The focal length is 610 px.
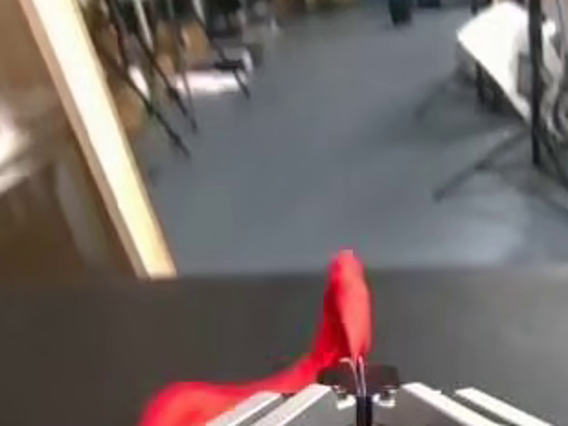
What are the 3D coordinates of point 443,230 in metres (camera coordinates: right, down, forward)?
(0.574, 0.063, 2.130)

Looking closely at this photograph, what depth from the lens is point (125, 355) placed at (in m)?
0.40

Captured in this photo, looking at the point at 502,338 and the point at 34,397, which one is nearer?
the point at 502,338

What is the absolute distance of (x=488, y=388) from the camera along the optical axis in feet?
0.96

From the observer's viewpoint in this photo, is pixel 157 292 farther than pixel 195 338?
Yes

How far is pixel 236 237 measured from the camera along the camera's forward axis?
2470 mm

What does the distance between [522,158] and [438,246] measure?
79.6 cm

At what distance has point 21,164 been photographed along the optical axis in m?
0.98

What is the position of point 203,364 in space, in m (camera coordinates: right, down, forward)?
(-0.048, 0.092, 0.367)

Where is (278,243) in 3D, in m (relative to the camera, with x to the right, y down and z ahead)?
(-0.018, 0.118, 2.335)

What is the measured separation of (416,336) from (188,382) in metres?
0.14

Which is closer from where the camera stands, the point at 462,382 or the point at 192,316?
the point at 462,382

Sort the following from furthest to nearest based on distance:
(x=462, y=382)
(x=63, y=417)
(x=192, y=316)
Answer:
(x=192, y=316), (x=63, y=417), (x=462, y=382)

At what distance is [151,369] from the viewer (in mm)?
376

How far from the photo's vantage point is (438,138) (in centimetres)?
296.4

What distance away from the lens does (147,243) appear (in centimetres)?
107.4

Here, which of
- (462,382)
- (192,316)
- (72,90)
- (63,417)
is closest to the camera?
(462,382)

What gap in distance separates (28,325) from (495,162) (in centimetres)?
239.8

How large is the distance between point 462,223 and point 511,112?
1.20 metres

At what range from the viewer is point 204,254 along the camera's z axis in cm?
239.5

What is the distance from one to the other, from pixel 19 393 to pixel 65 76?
23.27 inches

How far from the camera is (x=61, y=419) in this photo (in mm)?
353

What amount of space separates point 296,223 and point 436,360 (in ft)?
7.06
